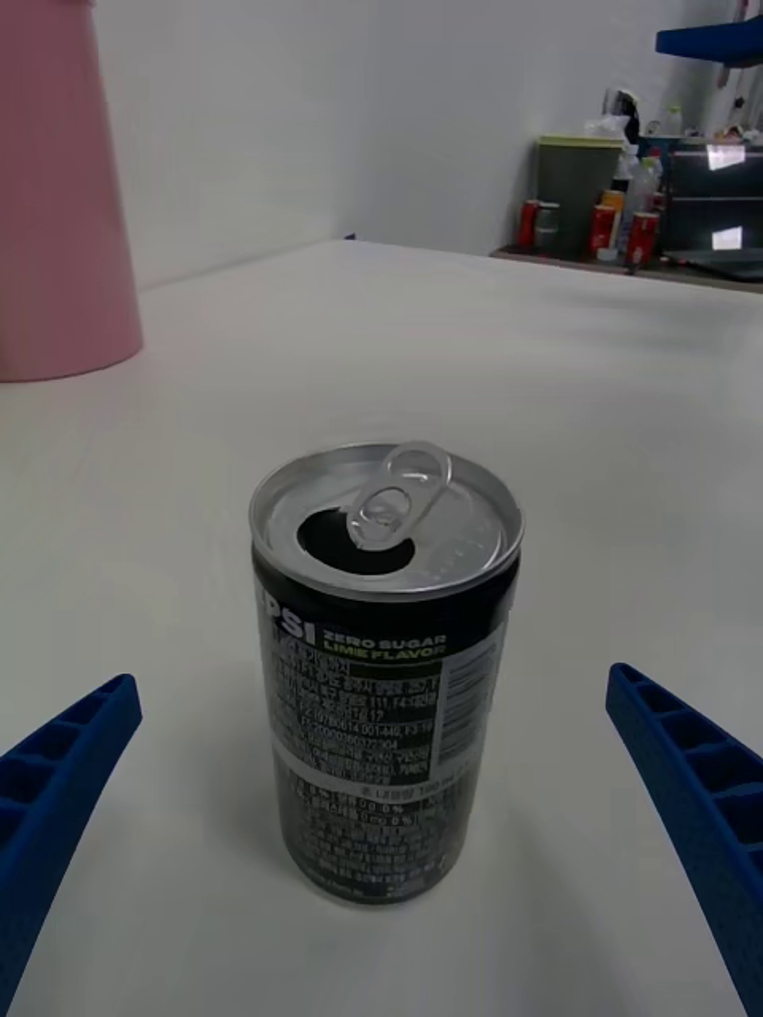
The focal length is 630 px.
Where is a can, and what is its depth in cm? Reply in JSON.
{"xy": [385, 668], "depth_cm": 10.9}
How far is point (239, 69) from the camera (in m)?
0.666
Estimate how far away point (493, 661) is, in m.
0.124
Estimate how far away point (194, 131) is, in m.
0.644
